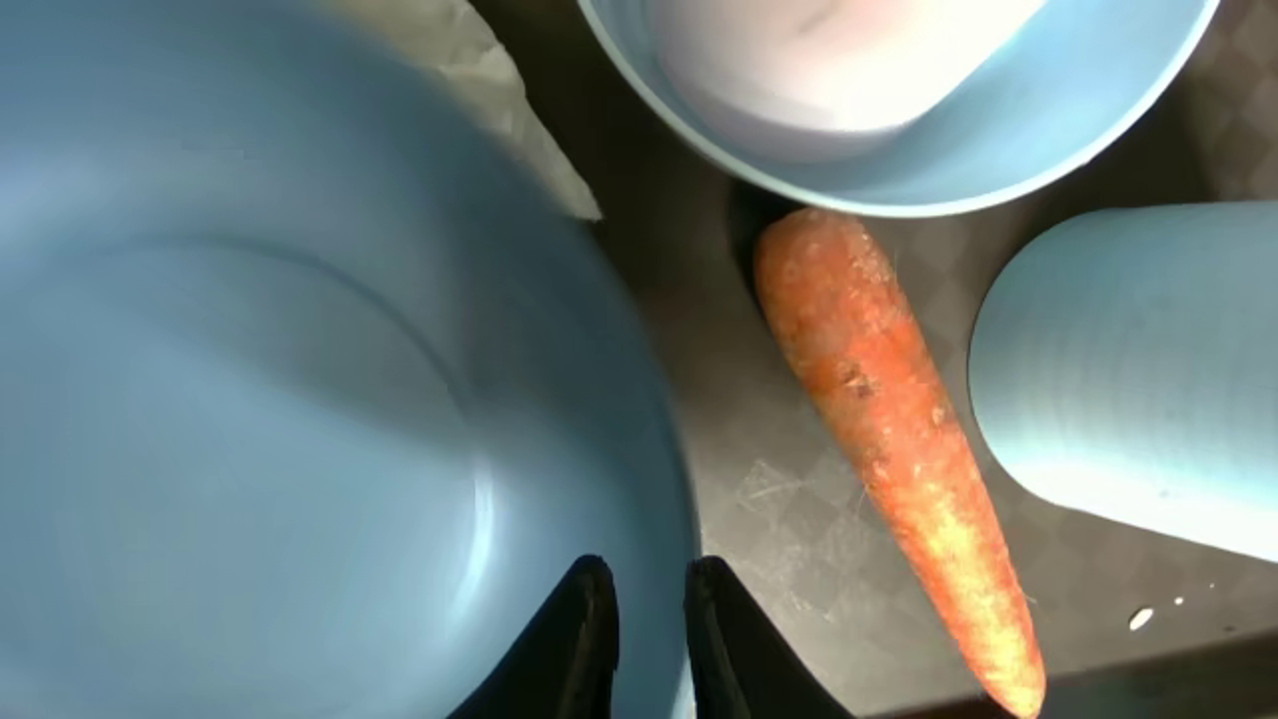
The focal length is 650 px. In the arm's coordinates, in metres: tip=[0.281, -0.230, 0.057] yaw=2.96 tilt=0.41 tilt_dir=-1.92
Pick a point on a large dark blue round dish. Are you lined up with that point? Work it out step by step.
Large dark blue round dish: at (334, 416)
Where the gripper would land: (621, 488)
Offset right in the picture ≈ -0.066 m
Offset up in the picture ≈ 0.016 m
Picture right, in the arm's axes = (cos(yaw), sin(yaw)) = (cos(2.96), sin(2.96)) = (-0.984, 0.181)
Picture up, in the arm's axes = (-sin(yaw), cos(yaw)) = (-0.181, -0.984)
Move = offset right × picture right + offset up × picture up = -0.066 × (-0.984, 0.181) + 0.016 × (-0.181, -0.984) = (0.062, -0.028) m
New position = tip + move = (0.281, -0.230) + (0.062, -0.028) = (0.343, -0.258) m
Length of the move = √(0.062² + (-0.028)²) = 0.068 m
Lined up (within 0.02 m)? 0.068 ≥ 0.02, so no
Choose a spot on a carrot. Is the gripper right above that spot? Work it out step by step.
Carrot: at (831, 298)
Where the gripper would land: (621, 488)
Offset right in the picture ≈ 0.042 m
Offset up in the picture ≈ 0.044 m
Picture right, in the arm's axes = (cos(yaw), sin(yaw)) = (cos(2.96), sin(2.96)) = (-0.984, 0.181)
Picture up, in the arm's axes = (-sin(yaw), cos(yaw)) = (-0.181, -0.984)
Move = offset right × picture right + offset up × picture up = 0.042 × (-0.984, 0.181) + 0.044 × (-0.181, -0.984) = (-0.049, -0.036) m
New position = tip + move = (0.281, -0.230) + (-0.049, -0.036) = (0.232, -0.266) m
Length of the move = √((-0.049)² + (-0.036)²) = 0.061 m
Lined up (within 0.02 m)? 0.061 ≥ 0.02, so no
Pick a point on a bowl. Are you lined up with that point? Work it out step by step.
Bowl: at (1085, 68)
Where the gripper would land: (621, 488)
Offset right in the picture ≈ 0.082 m
Offset up in the picture ≈ 0.086 m
Picture right, in the arm's axes = (cos(yaw), sin(yaw)) = (cos(2.96), sin(2.96)) = (-0.984, 0.181)
Picture up, in the arm's axes = (-sin(yaw), cos(yaw)) = (-0.181, -0.984)
Move = offset right × picture right + offset up × picture up = 0.082 × (-0.984, 0.181) + 0.086 × (-0.181, -0.984) = (-0.096, -0.070) m
New position = tip + move = (0.281, -0.230) + (-0.096, -0.070) = (0.185, -0.300) m
Length of the move = √((-0.096)² + (-0.070)²) = 0.119 m
Lined up (within 0.02 m)? 0.119 ≥ 0.02, so no
